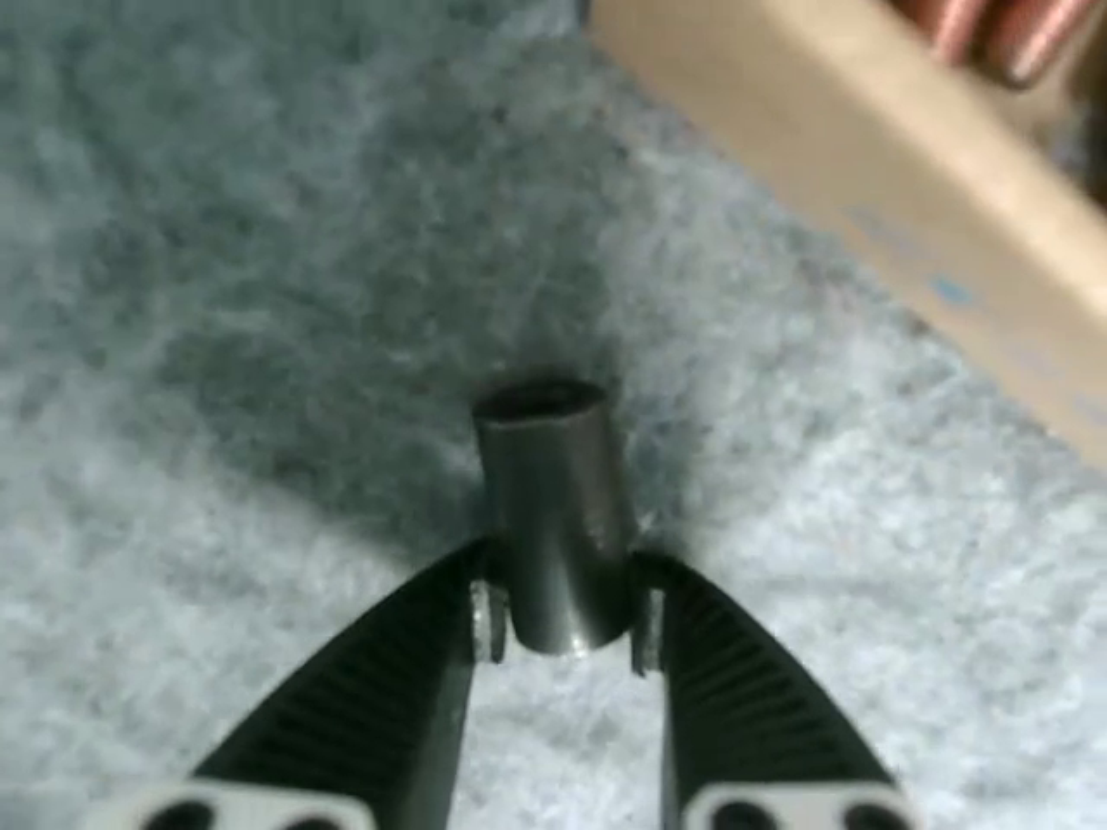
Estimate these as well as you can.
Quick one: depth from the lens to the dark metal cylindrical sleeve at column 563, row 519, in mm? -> 99 mm
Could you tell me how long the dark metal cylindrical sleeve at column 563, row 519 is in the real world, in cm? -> 3.7 cm
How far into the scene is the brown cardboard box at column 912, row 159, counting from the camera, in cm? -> 5.4 cm
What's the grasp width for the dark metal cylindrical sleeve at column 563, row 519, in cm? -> 1.8 cm
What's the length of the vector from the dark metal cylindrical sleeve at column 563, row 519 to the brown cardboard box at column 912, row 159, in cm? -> 6.0 cm
